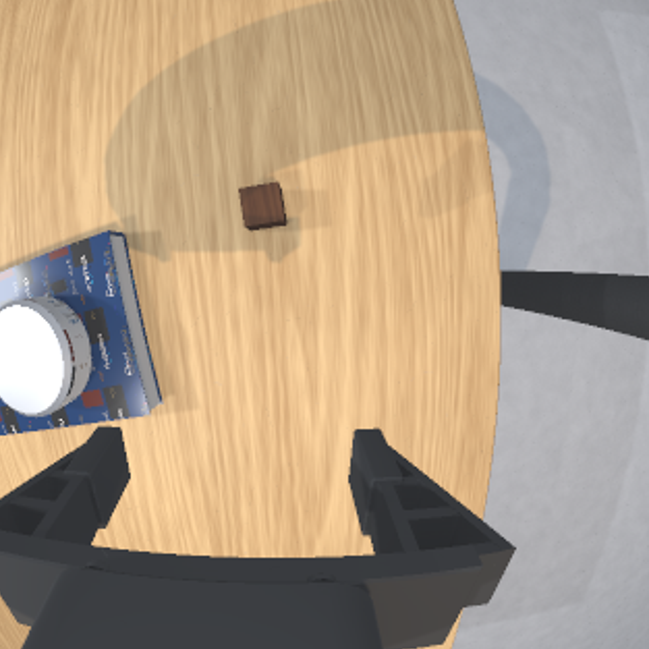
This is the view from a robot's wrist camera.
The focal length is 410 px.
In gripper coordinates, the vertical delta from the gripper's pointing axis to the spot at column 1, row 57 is 256 mm up.
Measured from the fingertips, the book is 205 mm away.
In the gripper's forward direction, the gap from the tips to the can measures 139 mm.
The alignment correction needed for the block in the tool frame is 3 mm to the right and 70 mm up.
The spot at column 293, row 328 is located 186 mm from the end effector's fingertips.
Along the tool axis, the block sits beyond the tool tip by 171 mm.
